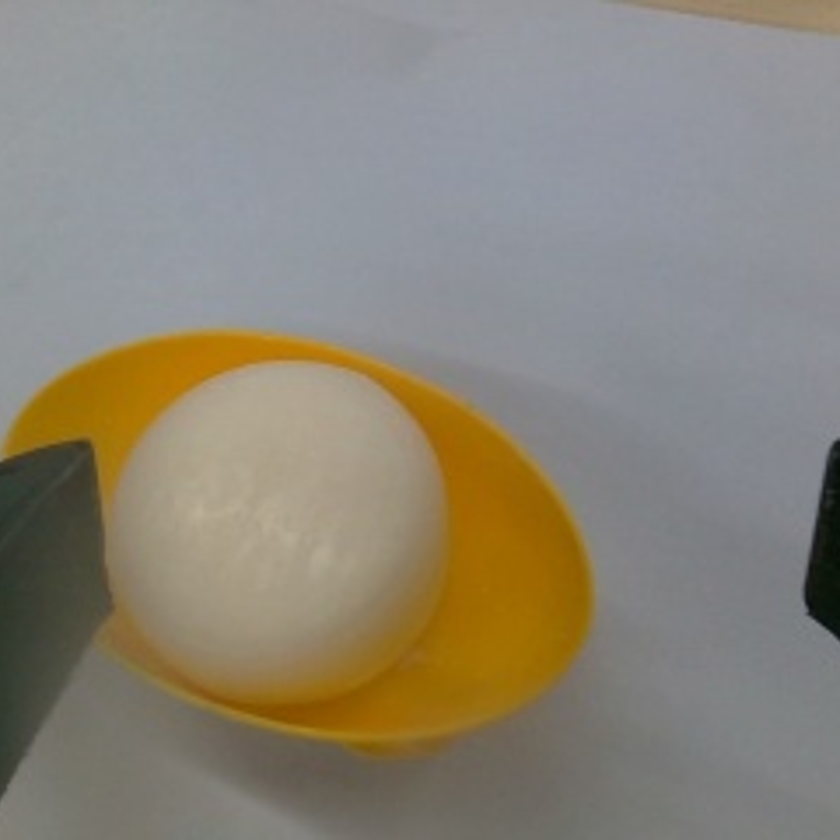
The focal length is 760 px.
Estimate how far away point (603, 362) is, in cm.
21.7
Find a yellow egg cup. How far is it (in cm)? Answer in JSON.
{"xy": [495, 649], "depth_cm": 15.5}
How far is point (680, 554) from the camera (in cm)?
18.6
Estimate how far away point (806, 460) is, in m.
0.194
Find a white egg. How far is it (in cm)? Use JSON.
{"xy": [278, 505], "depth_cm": 14.1}
